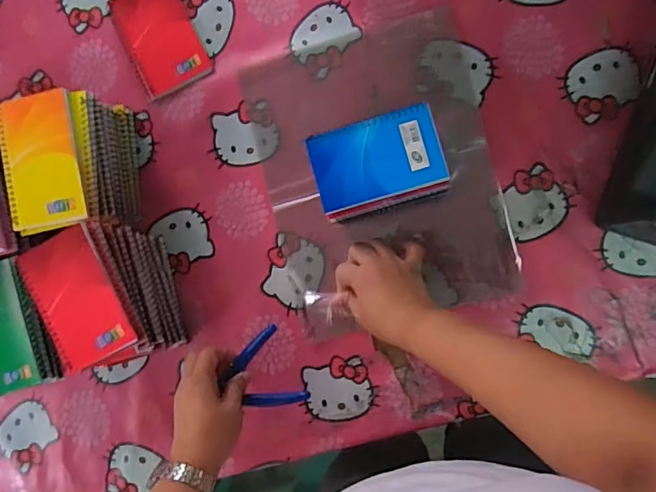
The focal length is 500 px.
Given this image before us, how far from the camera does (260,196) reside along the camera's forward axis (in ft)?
1.919

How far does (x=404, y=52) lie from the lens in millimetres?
555

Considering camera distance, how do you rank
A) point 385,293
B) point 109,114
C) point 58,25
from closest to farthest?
point 385,293 < point 109,114 < point 58,25

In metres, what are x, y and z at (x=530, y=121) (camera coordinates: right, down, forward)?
(0.223, -0.137, 0.538)

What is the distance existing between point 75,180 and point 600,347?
1.900ft

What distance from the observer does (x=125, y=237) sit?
0.540 meters

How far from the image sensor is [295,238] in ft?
1.902

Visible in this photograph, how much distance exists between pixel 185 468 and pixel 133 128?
38.7 cm

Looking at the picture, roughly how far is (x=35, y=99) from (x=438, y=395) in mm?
526

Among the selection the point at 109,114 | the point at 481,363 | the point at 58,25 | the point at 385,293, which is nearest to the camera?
the point at 481,363

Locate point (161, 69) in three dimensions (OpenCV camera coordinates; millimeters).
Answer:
(-194, -206, 588)

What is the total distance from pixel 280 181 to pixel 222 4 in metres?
0.221

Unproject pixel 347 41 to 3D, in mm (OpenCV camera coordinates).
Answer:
(23, -233, 565)

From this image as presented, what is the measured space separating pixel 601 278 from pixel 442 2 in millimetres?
352

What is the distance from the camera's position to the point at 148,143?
1.979ft

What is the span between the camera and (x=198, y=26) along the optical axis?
23.35 inches

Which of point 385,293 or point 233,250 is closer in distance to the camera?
point 385,293

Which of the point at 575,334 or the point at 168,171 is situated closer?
the point at 575,334

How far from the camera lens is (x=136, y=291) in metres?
0.527

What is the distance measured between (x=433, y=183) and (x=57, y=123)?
384mm

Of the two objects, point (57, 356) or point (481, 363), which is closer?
point (481, 363)

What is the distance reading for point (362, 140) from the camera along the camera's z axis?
20.08 inches

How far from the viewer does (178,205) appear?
598 millimetres
